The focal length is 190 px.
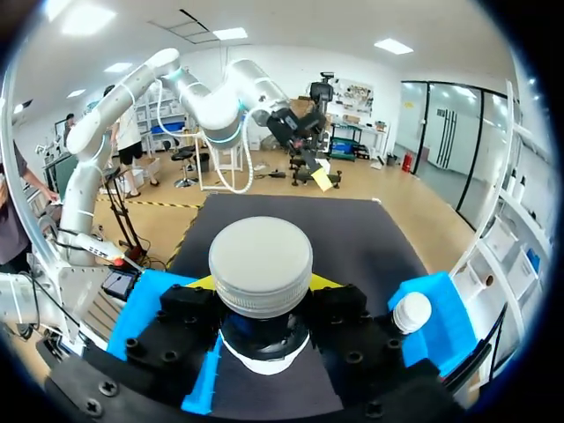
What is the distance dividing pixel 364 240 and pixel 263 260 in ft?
1.660

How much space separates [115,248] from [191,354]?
0.525 m

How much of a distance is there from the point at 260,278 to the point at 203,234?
464 mm

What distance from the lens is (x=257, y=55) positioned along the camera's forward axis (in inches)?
121.41

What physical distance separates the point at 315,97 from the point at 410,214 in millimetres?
2001

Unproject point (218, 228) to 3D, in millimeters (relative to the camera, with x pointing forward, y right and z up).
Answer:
(514, -151, -63)

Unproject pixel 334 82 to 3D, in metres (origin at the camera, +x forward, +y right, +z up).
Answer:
(3.382, 1.413, 2.825)

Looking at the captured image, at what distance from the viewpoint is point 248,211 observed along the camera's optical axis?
1.939ft

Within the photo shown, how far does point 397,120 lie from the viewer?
3.686m

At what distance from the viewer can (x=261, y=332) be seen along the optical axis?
76 millimetres

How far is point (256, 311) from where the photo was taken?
0.066 metres

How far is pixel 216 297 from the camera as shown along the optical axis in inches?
3.27

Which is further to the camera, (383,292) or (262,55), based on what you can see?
(262,55)

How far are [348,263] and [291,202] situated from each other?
0.304 metres

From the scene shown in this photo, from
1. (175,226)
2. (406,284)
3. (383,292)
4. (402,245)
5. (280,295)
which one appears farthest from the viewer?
(175,226)

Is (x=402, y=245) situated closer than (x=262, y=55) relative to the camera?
Yes

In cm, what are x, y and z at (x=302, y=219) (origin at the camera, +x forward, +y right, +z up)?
(56.8, 9.3, -4.1)

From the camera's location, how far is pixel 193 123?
11.626 ft

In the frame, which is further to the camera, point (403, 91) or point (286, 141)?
point (403, 91)

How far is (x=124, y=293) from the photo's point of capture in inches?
24.41

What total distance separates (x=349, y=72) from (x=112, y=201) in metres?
4.815

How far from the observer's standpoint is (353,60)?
3036 millimetres

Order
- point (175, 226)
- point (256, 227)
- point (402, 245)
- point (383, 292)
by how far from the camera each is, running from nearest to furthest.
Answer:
1. point (256, 227)
2. point (383, 292)
3. point (402, 245)
4. point (175, 226)
